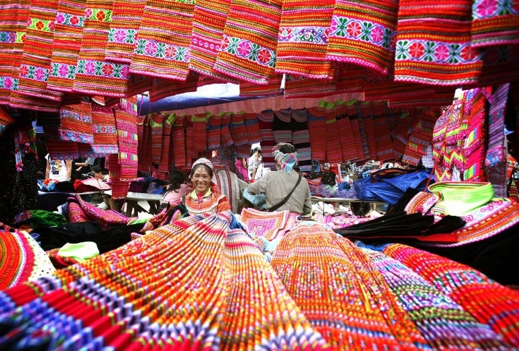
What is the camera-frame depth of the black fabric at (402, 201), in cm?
182.7
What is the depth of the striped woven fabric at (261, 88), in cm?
169.9
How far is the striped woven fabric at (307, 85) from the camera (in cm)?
153.0
